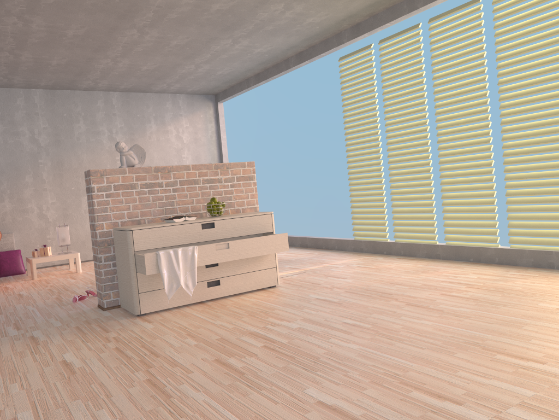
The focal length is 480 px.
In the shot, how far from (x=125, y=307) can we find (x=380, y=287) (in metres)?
1.87

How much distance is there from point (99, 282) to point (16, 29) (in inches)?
102

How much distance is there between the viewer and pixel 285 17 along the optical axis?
15.7 ft

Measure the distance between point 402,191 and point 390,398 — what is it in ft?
11.2

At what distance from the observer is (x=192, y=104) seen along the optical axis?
794 centimetres

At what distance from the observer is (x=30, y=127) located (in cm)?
664

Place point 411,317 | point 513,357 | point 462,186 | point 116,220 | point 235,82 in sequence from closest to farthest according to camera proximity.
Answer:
point 513,357 < point 411,317 < point 116,220 < point 462,186 < point 235,82

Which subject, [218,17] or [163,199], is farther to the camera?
[218,17]

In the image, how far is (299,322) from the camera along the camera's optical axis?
283 cm

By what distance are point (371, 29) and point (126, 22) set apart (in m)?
2.43

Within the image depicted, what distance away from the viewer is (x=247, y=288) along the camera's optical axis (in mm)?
3761

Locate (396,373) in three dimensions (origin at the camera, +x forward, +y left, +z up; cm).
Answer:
(196, -47, -66)

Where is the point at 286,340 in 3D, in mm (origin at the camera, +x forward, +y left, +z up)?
(2504, -38, -676)

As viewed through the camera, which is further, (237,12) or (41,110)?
(41,110)

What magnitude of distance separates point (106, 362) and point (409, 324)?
158 centimetres

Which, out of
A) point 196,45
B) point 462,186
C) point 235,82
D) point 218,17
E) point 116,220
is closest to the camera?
point 116,220

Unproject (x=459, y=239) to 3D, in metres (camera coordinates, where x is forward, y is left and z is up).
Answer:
(4.38, -1.63, -0.26)

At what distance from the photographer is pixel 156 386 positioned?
80.6 inches

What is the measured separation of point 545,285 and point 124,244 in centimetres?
285

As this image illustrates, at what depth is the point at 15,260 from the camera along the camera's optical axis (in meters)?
6.24

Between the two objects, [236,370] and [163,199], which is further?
[163,199]

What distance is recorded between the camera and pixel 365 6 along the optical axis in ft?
15.4

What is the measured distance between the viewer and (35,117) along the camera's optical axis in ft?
21.9
